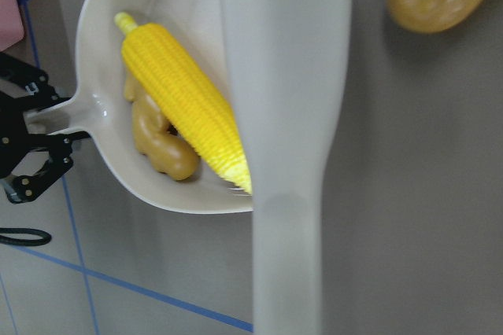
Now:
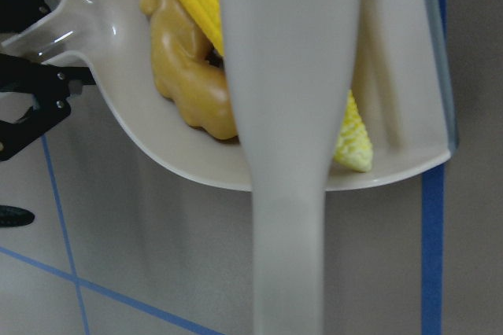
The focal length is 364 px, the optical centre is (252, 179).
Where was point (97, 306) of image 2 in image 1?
[101, 290]
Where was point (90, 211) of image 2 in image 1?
[95, 218]
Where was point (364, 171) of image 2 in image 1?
[252, 200]
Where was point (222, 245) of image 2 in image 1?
[186, 243]
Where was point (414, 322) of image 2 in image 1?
hidden
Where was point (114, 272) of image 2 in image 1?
[114, 264]
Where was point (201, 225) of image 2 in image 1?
[172, 229]
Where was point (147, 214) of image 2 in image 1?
[136, 221]
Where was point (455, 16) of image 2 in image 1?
hidden
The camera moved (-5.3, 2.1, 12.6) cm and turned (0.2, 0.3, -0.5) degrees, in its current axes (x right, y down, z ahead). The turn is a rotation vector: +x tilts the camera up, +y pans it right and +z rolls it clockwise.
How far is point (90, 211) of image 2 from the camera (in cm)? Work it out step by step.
In image 1: (95, 218)
Lens distortion: small
Corrected for the turn = (95, 218) rotated by (-0.2, -0.3, 0.5) degrees = (92, 218)
Shift in y = 218 - 211 = 7 px, too small to triangulate
Depth ~ 37.9 cm
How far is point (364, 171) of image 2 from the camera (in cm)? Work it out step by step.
In image 1: (252, 200)
Lens distortion: small
Corrected for the turn = (252, 200) rotated by (-0.2, -0.3, 0.5) degrees = (250, 201)
Shift in x = 250 - 364 = -114 px
Pixels from centre = 250 - 252 = -2 px
Depth = (focal length * move right - pixels from centre * move ahead) / shift = (364 * (-5.3) - (-2) * 12.6) / (-114) = (-1929.2 - (-25.2)) / (-114) = -1904 / (-114) = 16.7 cm
